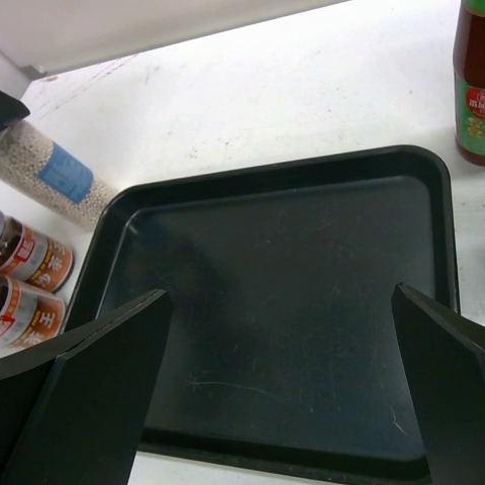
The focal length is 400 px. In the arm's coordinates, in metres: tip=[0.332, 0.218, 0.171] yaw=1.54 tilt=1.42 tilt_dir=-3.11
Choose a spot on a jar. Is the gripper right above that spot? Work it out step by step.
Jar: at (12, 313)
Going straight down, the gripper lands at: (369, 380)
Offset right in the image ~ -0.296 m
Offset up in the image ~ 0.069 m
Image right, in the arm's axes = (cos(yaw), sin(yaw)) = (cos(1.54), sin(1.54)) = (0.031, 1.000)
Image up, in the arm's axes = (-sin(yaw), cos(yaw)) = (-1.000, 0.031)
Move = offset right * image right + offset up * image up = -0.296 * (0.031, 1.000) + 0.069 * (-1.000, 0.031) = (-0.078, -0.294) m
New position = tip + move = (0.332, 0.218) + (-0.078, -0.294) = (0.254, -0.076) m
Length of the move = sqrt((-0.078)**2 + (-0.294)**2) = 0.304 m
Lined up (within 0.02 m)? 0.304 >= 0.02, so no
